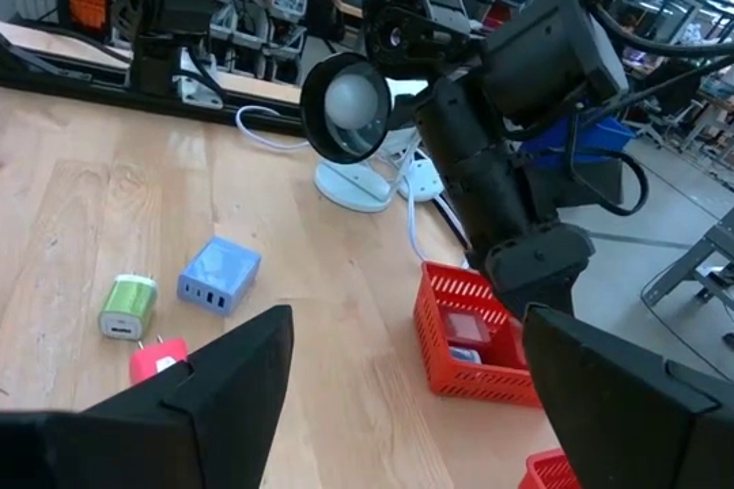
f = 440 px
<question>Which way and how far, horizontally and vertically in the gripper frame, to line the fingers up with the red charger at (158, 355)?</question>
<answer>left: 13.4 centimetres and down: 9.7 centimetres</answer>
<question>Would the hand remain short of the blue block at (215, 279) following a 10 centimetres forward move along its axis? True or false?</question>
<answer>true</answer>
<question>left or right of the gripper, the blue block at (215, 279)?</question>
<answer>left</answer>
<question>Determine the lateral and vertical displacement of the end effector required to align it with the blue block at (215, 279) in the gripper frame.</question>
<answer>left: 12.4 centimetres and down: 8.5 centimetres</answer>
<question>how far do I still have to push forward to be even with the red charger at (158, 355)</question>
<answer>roughly 12.4 centimetres</answer>
